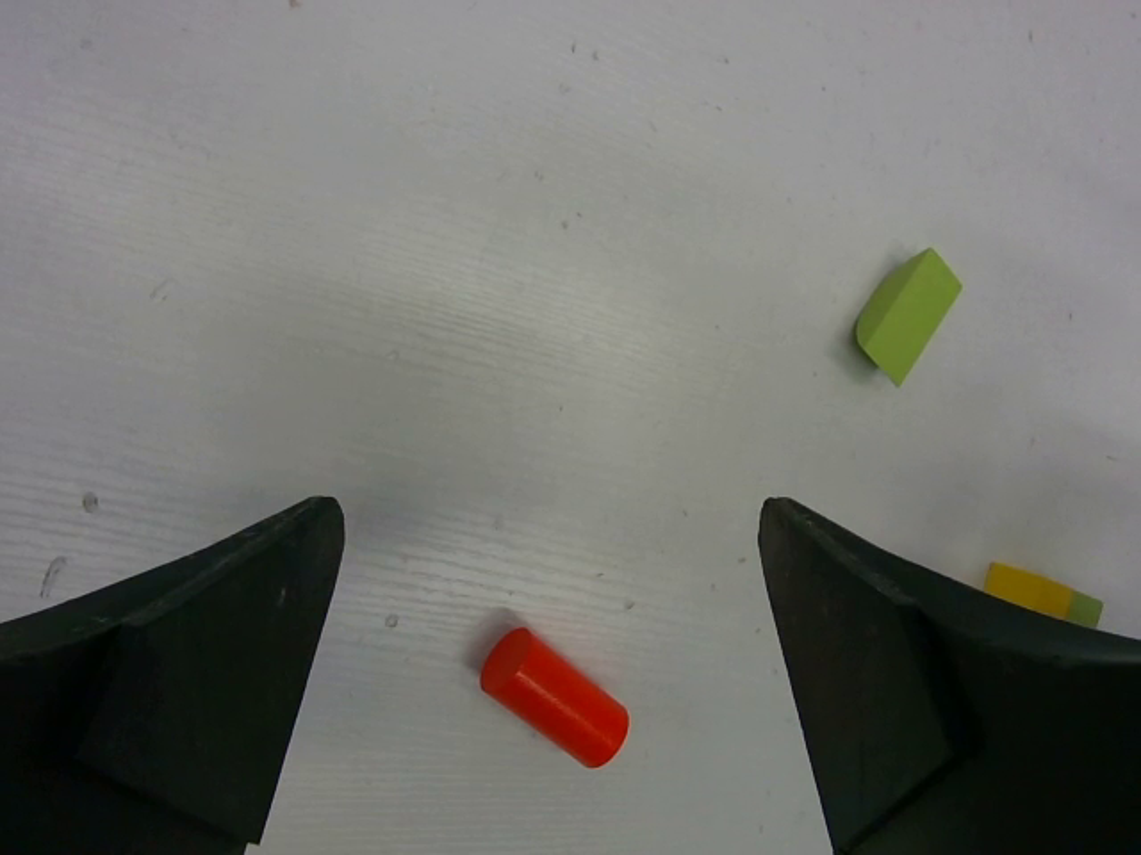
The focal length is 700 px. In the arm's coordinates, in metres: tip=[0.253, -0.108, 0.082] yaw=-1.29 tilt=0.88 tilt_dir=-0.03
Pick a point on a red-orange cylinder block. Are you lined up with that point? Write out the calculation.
Red-orange cylinder block: at (528, 677)
Spot straight below the gripper: (460, 503)
Offset right in the image: about 0.018 m
Offset up in the image: about -0.055 m
Image right, in the arm's axes = (cos(yaw), sin(yaw)) = (cos(-1.29), sin(-1.29)) = (0.277, -0.961)
Image up, in the arm's axes = (-sin(yaw), cos(yaw)) = (0.961, 0.277)
Move = offset right * image right + offset up * image up = 0.018 * (0.277, -0.961) + (-0.055) * (0.961, 0.277) = (-0.048, -0.033) m
Target = tip + move = (0.253, -0.108) + (-0.048, -0.033) = (0.205, -0.141) m
Length of the move = sqrt((-0.048)^2 + (-0.033)^2) = 0.058 m
Lined up (within 0.02 m)? 0.058 >= 0.02, so no
